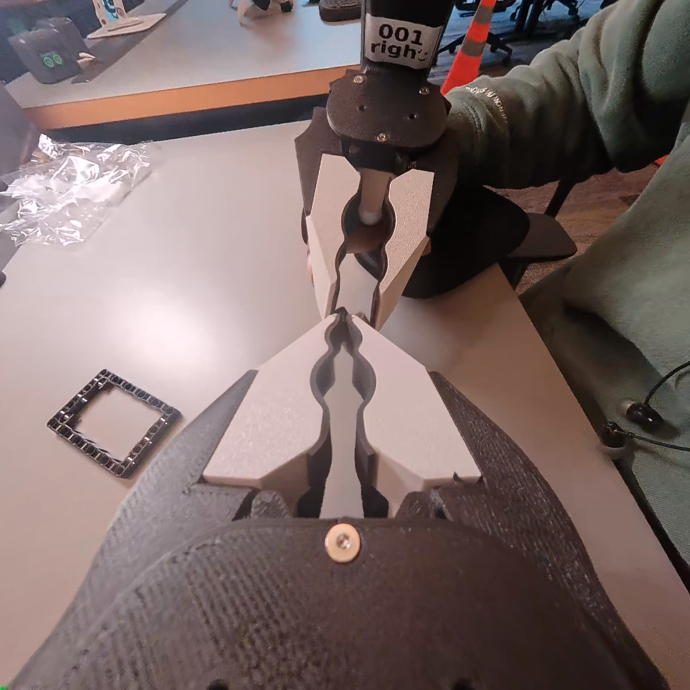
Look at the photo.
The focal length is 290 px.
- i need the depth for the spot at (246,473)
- 6.5 centimetres from the camera.
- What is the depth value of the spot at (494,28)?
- It's about 275.2 centimetres away.
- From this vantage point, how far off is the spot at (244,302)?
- Around 29.3 centimetres.
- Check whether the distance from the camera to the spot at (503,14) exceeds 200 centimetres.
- yes
